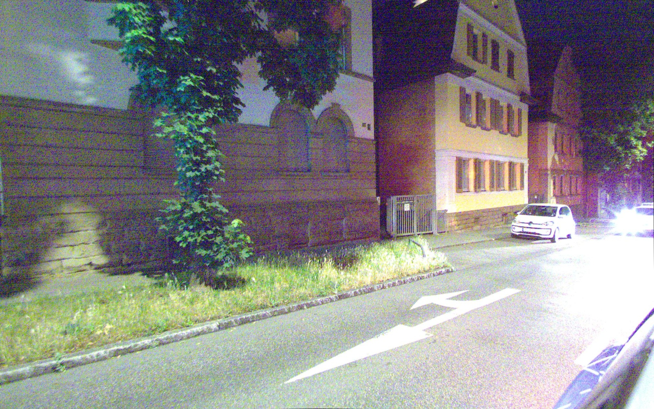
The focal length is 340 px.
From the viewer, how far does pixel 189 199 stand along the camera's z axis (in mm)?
4761

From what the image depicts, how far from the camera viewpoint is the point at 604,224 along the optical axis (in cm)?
2161

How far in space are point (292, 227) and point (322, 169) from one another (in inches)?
79.0

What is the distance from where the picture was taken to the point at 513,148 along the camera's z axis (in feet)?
61.9

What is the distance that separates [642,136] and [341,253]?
2908 cm

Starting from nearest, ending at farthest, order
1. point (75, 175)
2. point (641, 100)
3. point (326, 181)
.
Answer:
point (75, 175)
point (326, 181)
point (641, 100)

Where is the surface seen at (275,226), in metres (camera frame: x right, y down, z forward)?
(-1.23, 0.66, 8.85)

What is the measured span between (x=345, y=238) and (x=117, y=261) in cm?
617

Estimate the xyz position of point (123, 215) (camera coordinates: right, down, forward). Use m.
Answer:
(-3.89, 0.28, 6.61)

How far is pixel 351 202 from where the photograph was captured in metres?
10.7

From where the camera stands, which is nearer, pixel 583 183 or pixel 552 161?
pixel 552 161

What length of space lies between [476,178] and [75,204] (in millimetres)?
15501

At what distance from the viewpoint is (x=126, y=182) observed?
22.0 ft

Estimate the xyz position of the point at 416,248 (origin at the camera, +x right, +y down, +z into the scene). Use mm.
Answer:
(2440, 1197, 8832)

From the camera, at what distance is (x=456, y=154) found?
14.9 metres

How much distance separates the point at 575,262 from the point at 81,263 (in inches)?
436

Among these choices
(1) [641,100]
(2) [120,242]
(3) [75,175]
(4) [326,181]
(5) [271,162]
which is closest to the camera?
(3) [75,175]

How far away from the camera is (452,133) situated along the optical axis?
48.3ft

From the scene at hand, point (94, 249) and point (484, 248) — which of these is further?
point (484, 248)

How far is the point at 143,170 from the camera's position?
6.83 m

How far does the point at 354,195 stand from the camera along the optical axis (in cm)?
1085

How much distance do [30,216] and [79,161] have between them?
45.9 inches

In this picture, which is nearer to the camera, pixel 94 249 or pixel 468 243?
pixel 94 249
